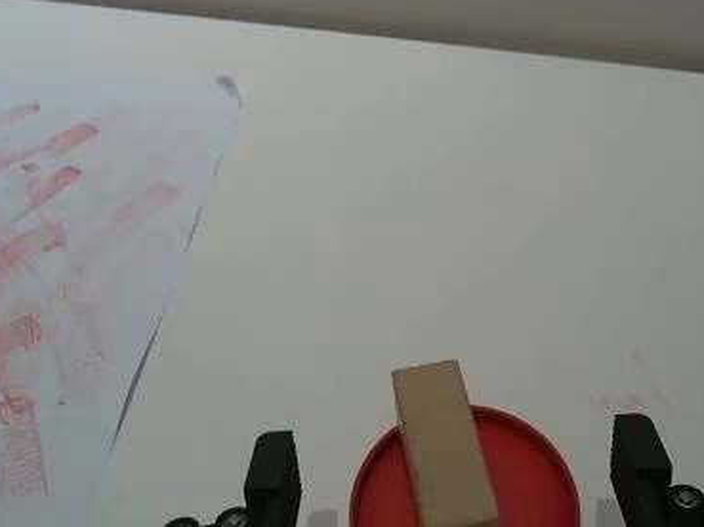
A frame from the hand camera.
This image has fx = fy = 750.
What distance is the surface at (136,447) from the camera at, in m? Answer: 0.247 m, roughly.
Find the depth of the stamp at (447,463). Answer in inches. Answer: I'd estimate 7.7 in.
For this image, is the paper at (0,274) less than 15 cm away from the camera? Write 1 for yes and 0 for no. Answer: 0
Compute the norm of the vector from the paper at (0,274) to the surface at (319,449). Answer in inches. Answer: That's roughly 5.5 in.
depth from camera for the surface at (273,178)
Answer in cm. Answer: Somewhere near 30.6 cm.
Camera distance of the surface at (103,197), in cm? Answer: Looks like 30.7 cm.
